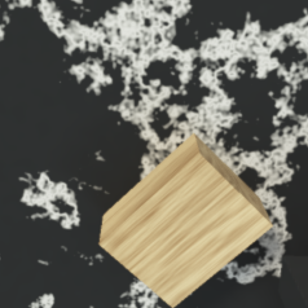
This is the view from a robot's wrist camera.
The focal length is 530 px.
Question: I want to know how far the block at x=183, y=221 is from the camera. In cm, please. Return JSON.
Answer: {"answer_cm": 22.2}

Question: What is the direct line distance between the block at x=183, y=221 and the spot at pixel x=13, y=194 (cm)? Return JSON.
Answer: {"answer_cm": 8.1}

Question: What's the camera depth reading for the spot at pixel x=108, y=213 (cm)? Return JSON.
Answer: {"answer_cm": 24.7}

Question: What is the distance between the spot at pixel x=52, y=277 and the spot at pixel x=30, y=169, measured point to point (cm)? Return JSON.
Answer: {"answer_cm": 5.8}

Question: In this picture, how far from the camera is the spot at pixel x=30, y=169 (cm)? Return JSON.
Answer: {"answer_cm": 24.1}

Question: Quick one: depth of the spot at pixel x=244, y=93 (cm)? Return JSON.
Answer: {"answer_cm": 23.0}

